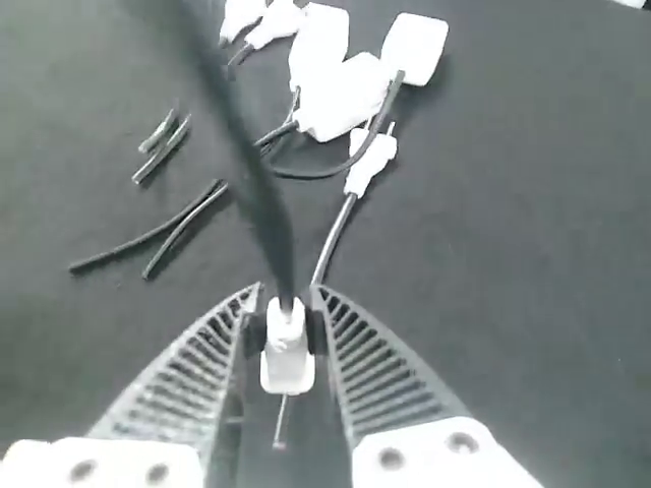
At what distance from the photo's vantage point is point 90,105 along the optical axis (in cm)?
26.5

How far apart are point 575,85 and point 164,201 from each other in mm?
250

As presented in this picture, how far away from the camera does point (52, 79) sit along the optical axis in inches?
10.89

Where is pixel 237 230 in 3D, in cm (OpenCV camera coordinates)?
(-3.9, -0.3, 21.9)

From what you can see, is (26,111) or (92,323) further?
(26,111)

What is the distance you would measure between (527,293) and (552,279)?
0.015m

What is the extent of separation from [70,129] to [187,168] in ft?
0.238

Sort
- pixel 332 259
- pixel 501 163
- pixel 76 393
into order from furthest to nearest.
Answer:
pixel 501 163 → pixel 332 259 → pixel 76 393

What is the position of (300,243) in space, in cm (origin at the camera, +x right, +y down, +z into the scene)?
(-0.9, 0.3, 21.6)

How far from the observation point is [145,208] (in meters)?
0.225

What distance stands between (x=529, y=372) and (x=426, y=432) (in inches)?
4.93

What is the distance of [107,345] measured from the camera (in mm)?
187

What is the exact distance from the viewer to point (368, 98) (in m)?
0.248

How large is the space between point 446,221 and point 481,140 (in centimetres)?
6.2

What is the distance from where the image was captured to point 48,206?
22.5 centimetres

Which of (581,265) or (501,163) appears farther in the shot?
(501,163)

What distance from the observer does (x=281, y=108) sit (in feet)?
0.880

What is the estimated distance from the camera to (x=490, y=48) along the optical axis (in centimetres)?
30.3

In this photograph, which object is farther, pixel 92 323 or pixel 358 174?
pixel 358 174

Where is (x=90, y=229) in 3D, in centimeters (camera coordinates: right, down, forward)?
(-10.8, -0.4, 21.8)

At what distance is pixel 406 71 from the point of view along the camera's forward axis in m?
0.264

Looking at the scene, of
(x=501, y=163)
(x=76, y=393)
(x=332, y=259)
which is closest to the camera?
(x=76, y=393)

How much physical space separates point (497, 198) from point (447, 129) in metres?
0.052
